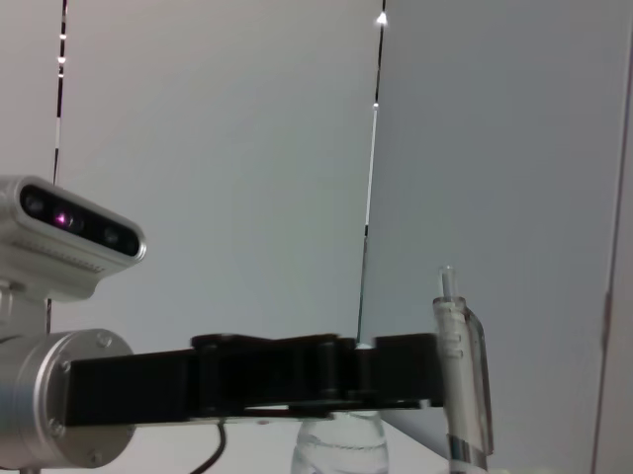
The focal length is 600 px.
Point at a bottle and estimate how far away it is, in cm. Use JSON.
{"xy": [343, 444], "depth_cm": 34.6}
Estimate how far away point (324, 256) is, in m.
0.820
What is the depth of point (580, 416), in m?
0.512
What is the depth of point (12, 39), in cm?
62.5
